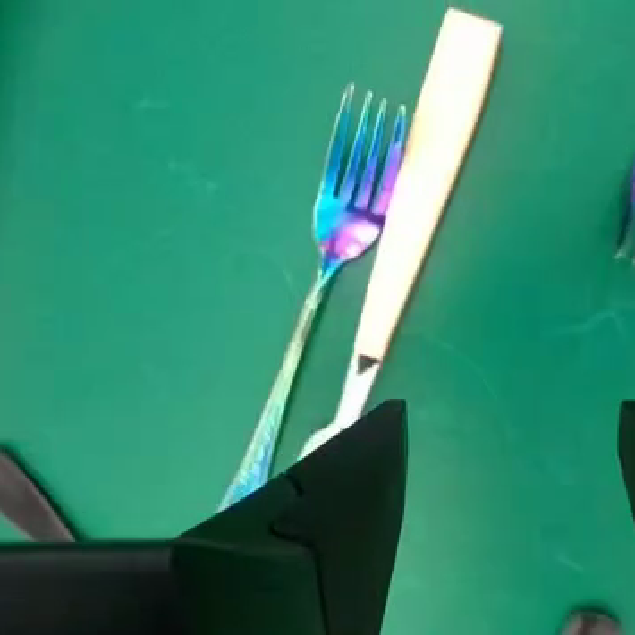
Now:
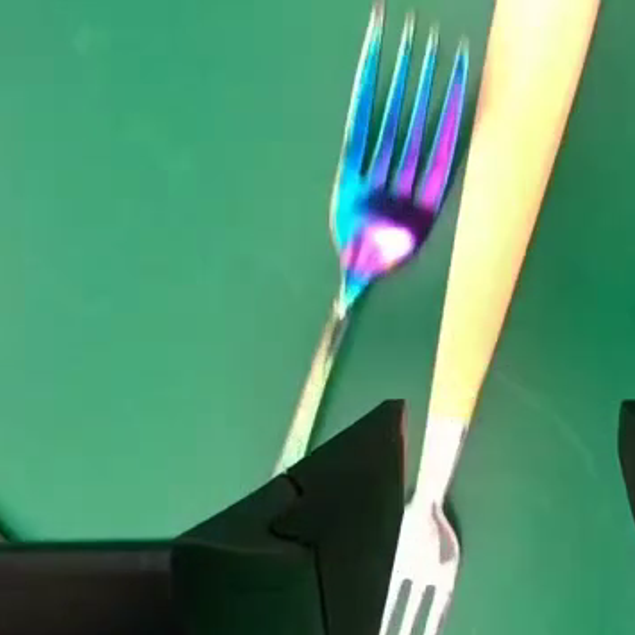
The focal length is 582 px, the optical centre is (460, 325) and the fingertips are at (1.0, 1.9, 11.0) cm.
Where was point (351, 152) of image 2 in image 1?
[328, 178]
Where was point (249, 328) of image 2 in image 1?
[249, 303]
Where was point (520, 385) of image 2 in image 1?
[435, 338]
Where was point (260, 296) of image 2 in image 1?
[259, 279]
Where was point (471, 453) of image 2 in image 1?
[382, 386]
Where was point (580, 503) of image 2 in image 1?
[484, 426]
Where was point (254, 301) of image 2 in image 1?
[255, 283]
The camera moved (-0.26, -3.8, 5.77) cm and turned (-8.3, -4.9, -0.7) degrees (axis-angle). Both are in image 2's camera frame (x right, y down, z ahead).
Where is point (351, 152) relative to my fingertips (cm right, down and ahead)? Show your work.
Same point in image 1: (328, 178)
Lens distortion: small
Without the rotation = (328, 178) rotated by (8.3, 4.9, 0.7) degrees = (377, 86)
Shift in y = 86 - 152 = -66 px
Pixels from centre = 86 - 325 = -239 px
Depth = (focal length · move down - pixels from centre · move ahead) / shift = (582 · (-3.8) - (-239) · 5.77) / (-66) = (-2211.6 - (-1379.03)) / (-66) = -832.57 / (-66) = 12.6 cm
Right of the camera = (x - centre x) · depth / focal length = (351 - 460) · 12.6 / 582 = -2.4 cm
Down from the camera = (y - centre y) · depth / focal length = (152 - 325) · 12.6 / 582 = -3.7 cm
From the fingertips = (right, down, depth) - fingertips = (-2.4, -3.7, 12.6) - (1.0, 1.9, 11.0) = (-3.4, -5.6, 1.6) cm
Between the fingers? no
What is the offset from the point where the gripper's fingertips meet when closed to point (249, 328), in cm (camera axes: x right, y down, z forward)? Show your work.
Same point in image 1: (249, 303)
Lens distortion: small
Without the rotation = (249, 303) rotated by (8.3, 4.9, 0.7) degrees = (302, 217)
Shift in y = 217 - 328 = -111 px
Pixels from centre = 217 - 325 = -108 px
Depth = (focal length · move down - pixels from centre · move ahead) / shift = (582 · (-3.8) - (-108) · 5.77) / (-111) = (-2211.6 - (-623.16)) / (-111) = -1588.44 / (-111) = 14.3 cm
Right of the camera = (x - centre x) · depth / focal length = (249 - 460) · 14.3 / 582 = -5.2 cm
Down from the camera = (y - centre y) · depth / focal length = (328 - 325) · 14.3 / 582 = 0.1 cm
From the fingertips = (right, down, depth) - fingertips = (-5.2, 0.1, 14.3) - (1.0, 1.9, 11.0) = (-6.2, -1.8, 3.3) cm
Between the fingers? no
